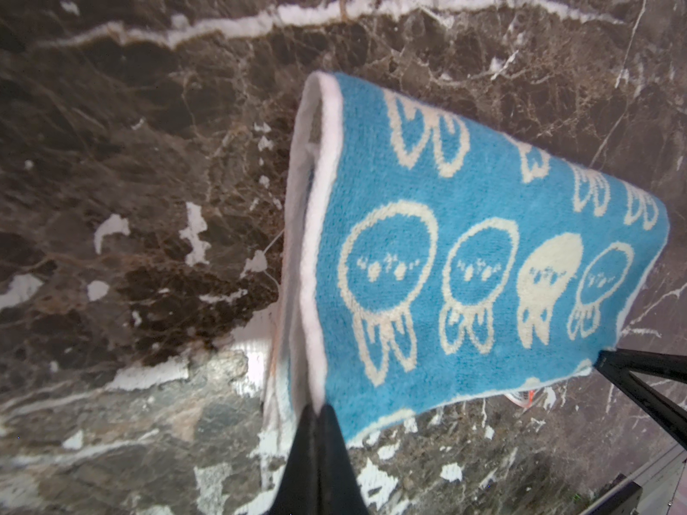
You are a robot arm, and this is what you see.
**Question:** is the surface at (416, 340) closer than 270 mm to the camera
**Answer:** Yes

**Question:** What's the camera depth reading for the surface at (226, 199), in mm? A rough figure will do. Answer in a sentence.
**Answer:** From where the picture was taken, the surface at (226, 199) is about 99 mm away.

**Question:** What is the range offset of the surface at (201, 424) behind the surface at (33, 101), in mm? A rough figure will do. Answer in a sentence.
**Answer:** Along the optical axis, the surface at (201, 424) is offset behind the surface at (33, 101) by 43 mm.

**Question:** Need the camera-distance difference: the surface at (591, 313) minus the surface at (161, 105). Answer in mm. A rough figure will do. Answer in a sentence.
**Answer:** Along the optical axis, the surface at (591, 313) is offset behind the surface at (161, 105) by 135 mm.

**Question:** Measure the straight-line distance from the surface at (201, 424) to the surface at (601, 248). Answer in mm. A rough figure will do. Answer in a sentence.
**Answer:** The Euclidean distance from the surface at (201, 424) to the surface at (601, 248) measures 243 mm.

